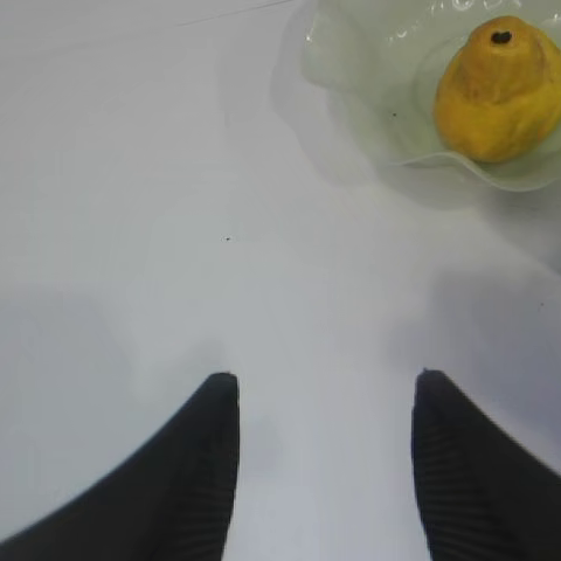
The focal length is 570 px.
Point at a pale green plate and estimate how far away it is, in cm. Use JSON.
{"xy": [379, 53], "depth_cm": 37.9}
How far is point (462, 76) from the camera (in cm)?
29.6
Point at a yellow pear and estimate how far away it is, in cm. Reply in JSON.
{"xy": [506, 88], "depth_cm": 28.6}
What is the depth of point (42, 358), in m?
0.330
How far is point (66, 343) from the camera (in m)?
0.332
